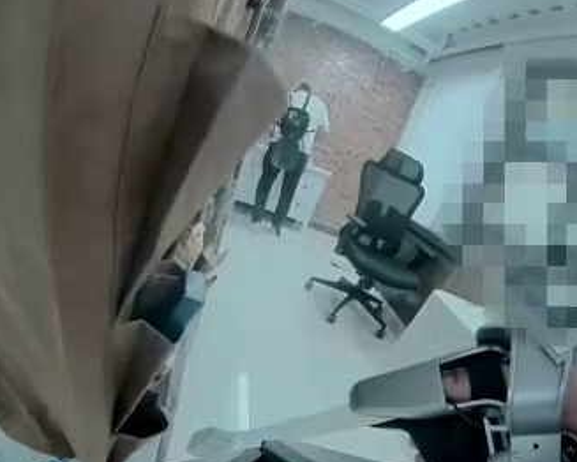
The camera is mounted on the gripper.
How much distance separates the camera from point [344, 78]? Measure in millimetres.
3177
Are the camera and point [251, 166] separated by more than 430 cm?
No
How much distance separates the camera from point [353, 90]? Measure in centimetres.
322.7
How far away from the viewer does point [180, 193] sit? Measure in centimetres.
14.3
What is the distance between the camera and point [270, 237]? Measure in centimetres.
265.1
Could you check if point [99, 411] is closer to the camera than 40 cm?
Yes
